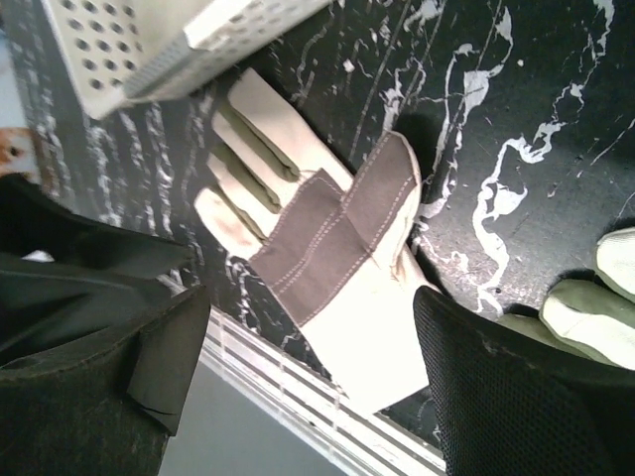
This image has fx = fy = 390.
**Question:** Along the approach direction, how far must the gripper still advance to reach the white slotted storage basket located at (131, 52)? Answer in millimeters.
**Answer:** The white slotted storage basket located at (131, 52) is 244 mm ahead.

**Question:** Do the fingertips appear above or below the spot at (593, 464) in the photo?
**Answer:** The fingertips appear above the spot at (593, 464) in the photo.

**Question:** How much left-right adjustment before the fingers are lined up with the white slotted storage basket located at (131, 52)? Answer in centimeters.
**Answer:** Roughly 15.3 cm left for the white slotted storage basket located at (131, 52).

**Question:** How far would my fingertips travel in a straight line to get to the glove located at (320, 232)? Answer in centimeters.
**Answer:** The fingertips are 13.2 cm from the glove located at (320, 232).

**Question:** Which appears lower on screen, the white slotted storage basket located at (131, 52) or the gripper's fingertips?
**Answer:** The gripper's fingertips are lower in the frame.

